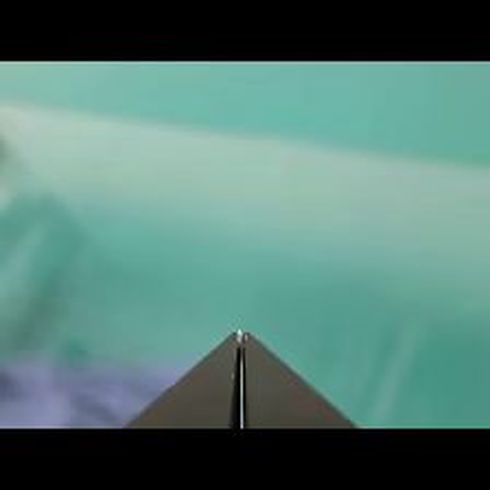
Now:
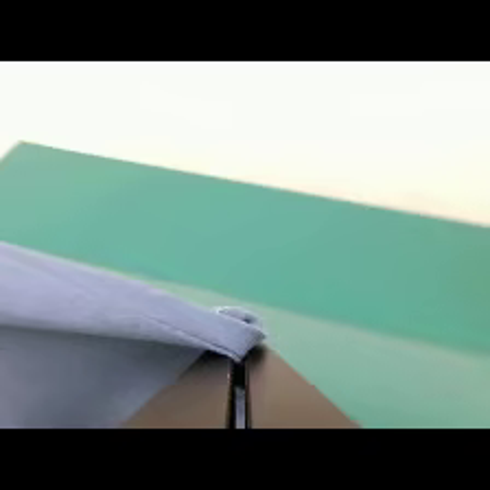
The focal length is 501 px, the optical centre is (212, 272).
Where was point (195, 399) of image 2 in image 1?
on the gripper
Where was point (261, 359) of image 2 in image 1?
on the gripper
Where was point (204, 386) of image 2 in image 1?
on the gripper
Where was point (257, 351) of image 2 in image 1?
on the gripper
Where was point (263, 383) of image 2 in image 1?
on the gripper
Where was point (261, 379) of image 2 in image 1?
on the gripper
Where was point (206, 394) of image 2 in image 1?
on the gripper
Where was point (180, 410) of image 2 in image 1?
on the gripper
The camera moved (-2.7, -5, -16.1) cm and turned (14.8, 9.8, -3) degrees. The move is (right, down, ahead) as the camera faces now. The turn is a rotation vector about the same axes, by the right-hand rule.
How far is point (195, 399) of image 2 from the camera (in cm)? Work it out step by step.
Match in image 1: it moves with the camera, so can't triangulate
Depth ≈ 11.5 cm
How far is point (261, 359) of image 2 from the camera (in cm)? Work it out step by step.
Match in image 1: it moves with the camera, so can't triangulate
Depth ≈ 14.3 cm
